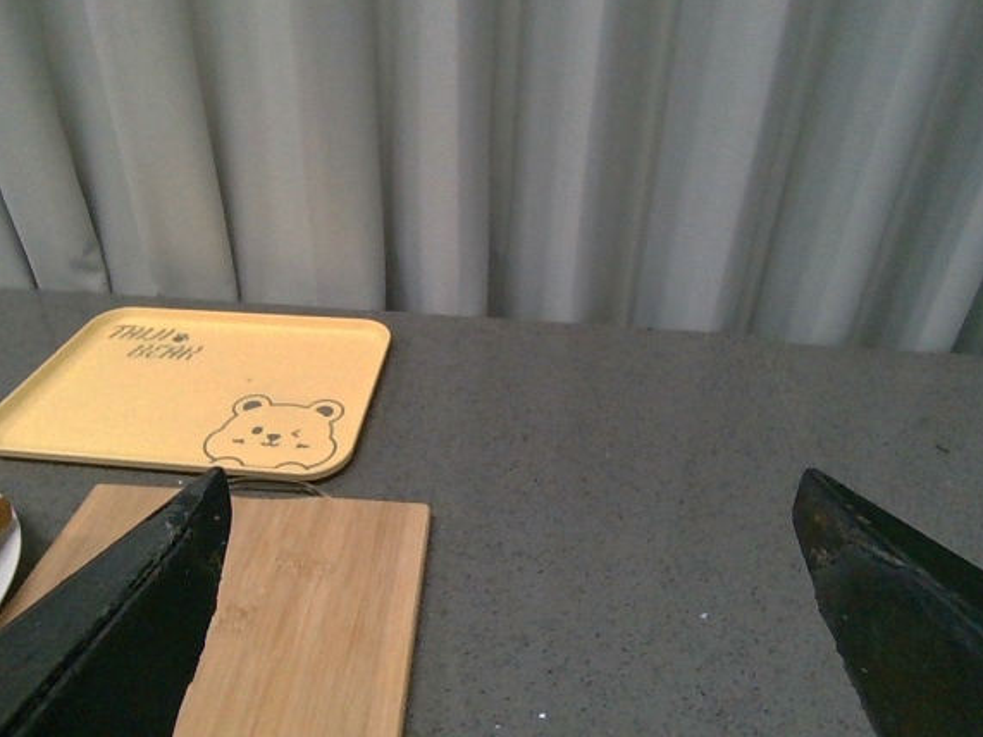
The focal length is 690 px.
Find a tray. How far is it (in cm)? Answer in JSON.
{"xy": [148, 391], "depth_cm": 60.7}
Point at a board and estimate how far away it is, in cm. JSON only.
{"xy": [303, 601], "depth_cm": 40.1}
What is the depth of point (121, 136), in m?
0.643
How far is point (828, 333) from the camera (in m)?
0.696
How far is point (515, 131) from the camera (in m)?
0.664
